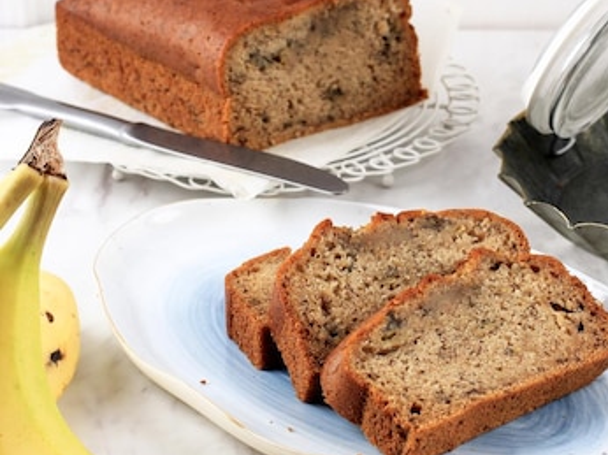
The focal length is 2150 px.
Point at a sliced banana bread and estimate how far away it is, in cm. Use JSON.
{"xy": [470, 355], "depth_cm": 77.4}
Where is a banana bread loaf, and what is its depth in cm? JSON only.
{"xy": [246, 37], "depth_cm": 97.7}
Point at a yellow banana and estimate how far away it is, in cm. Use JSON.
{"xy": [58, 331], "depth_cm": 79.4}
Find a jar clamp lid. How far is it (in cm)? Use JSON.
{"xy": [587, 53], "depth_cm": 91.4}
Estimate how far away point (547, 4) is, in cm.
121.5
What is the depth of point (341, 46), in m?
1.008
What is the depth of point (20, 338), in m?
0.725
